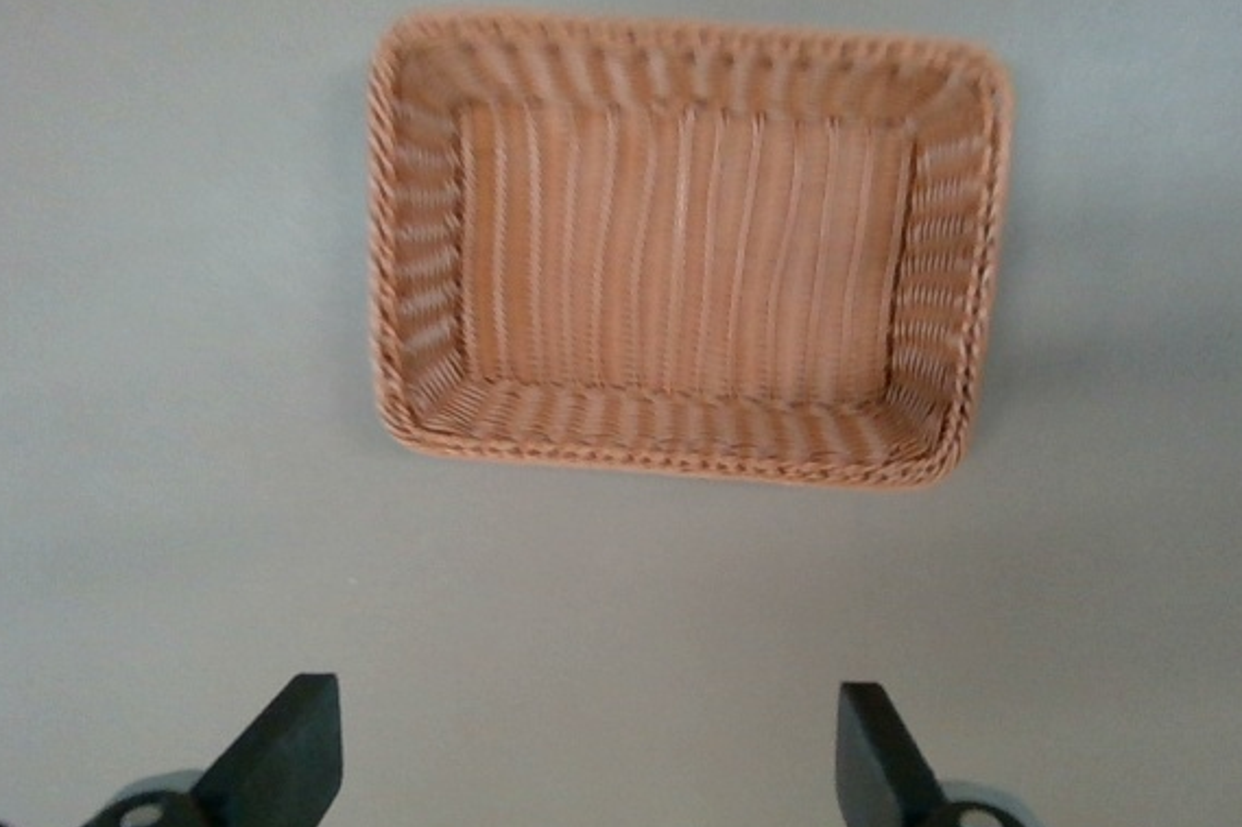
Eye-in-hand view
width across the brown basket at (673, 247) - 34 cm
